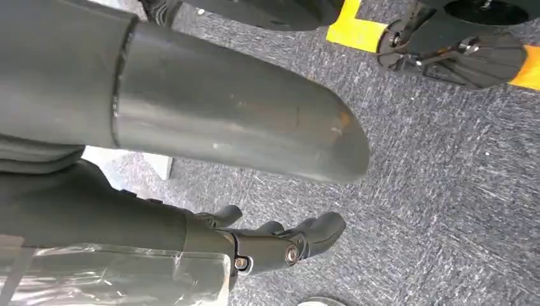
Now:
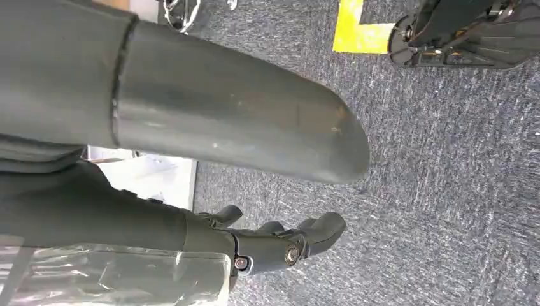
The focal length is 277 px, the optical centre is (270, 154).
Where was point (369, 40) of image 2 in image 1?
[361, 36]
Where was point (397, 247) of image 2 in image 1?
[352, 233]
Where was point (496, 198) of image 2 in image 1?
[442, 204]
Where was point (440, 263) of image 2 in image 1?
[386, 252]
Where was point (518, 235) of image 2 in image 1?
[453, 238]
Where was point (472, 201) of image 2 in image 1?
[423, 203]
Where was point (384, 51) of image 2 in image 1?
[373, 51]
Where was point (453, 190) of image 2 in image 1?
[408, 191]
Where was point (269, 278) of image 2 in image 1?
hidden
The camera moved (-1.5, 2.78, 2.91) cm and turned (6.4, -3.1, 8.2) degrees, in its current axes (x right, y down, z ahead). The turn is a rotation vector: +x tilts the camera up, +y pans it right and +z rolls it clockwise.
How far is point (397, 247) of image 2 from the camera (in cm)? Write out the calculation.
In image 1: (352, 233)
Lens distortion: small
With the camera's turn undone = (352, 233) rotated by (-6.4, 3.1, -8.2) degrees = (385, 255)
Shift in x = 385 - 397 = -12 px
Pixels from centre = 385 - 270 = 115 px
Depth = (focal length * move right - pixels from centre * move ahead) / shift = (277 * (-1.5) - 115 * 2.91) / (-12) = (-415.5 - 334.65) / (-12) = -750.15 / (-12) = 62.5 cm
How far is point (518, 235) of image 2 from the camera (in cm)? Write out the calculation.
In image 1: (453, 238)
Lens distortion: small
With the camera's turn undone = (453, 238) rotated by (-6.4, 3.1, -8.2) degrees = (496, 246)
Shift in x = 496 - 518 = -22 px
Pixels from centre = 496 - 270 = 226 px
Depth = (focal length * move right - pixels from centre * move ahead) / shift = (277 * (-1.5) - 226 * 2.91) / (-22) = (-415.5 - 657.66) / (-22) = -1073.16 / (-22) = 48.8 cm
